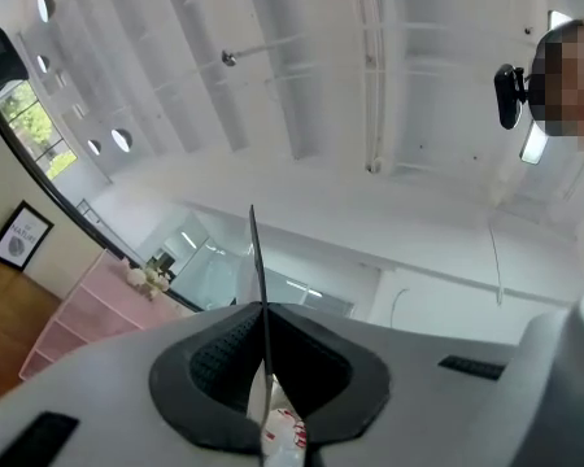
Which of the two, the spot at (256, 151) or the spot at (414, 147), is further from the camera? Tell me briefly.
My answer is the spot at (256, 151).
The spot at (318, 130) and the spot at (161, 186): which of them is farther from the lens? Tell me briefly.
The spot at (161, 186) is the more distant one.
Any idea how far the spot at (161, 186) is from the spot at (256, 151)? Tell me briefly.
Close to 213 centimetres.
the spot at (184, 77) or the spot at (194, 241) nearer to camera
Tell me briefly.
The nearer one is the spot at (184, 77).
